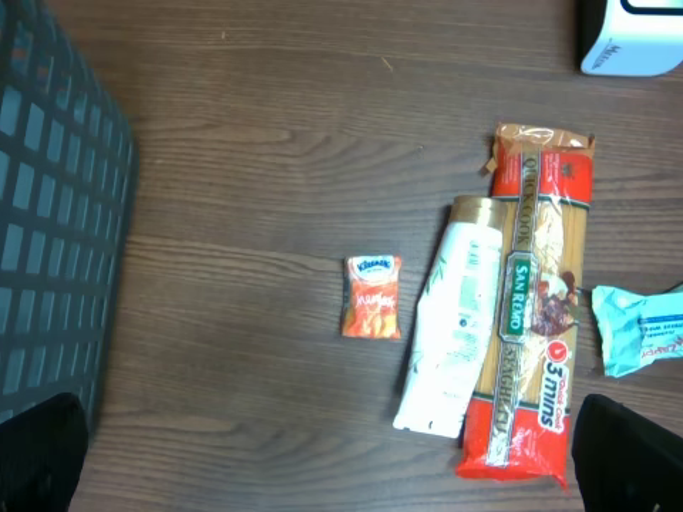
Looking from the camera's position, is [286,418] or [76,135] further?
[286,418]

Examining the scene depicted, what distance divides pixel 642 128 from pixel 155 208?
484 millimetres

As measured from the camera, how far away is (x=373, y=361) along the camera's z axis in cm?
43.0

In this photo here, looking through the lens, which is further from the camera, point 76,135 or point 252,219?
point 252,219

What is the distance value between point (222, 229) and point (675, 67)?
47.6 centimetres

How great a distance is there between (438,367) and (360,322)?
3.02 inches

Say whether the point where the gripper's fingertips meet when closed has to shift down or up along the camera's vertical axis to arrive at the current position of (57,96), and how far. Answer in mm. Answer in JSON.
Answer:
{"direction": "up", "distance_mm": 136}

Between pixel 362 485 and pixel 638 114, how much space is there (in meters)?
0.443

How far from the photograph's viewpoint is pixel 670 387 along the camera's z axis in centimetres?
42.6

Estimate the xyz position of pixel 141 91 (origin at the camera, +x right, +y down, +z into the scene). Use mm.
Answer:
(-207, -170, 468)

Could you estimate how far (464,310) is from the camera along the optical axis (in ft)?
1.322

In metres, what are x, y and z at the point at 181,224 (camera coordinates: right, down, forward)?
(-0.158, -0.032, 0.449)

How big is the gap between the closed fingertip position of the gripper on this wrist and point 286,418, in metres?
0.352

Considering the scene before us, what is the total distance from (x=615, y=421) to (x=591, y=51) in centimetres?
45.5

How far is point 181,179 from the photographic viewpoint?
0.455 metres

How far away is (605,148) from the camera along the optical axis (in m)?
0.457

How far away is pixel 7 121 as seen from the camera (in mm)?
238

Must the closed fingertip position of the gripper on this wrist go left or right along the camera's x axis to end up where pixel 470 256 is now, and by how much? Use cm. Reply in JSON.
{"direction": "right", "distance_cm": 11.5}

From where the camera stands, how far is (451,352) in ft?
1.312

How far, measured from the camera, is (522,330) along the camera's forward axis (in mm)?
400

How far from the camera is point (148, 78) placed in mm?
470

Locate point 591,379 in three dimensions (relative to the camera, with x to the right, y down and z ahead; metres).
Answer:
(0.227, 0.112, 0.427)

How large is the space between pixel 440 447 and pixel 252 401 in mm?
176

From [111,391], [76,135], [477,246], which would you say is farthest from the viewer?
[111,391]

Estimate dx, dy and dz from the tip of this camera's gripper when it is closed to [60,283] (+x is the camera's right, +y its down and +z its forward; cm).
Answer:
(-19.2, -1.5, 22.0)

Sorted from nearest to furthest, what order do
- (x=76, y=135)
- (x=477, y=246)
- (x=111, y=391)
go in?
(x=76, y=135) → (x=477, y=246) → (x=111, y=391)
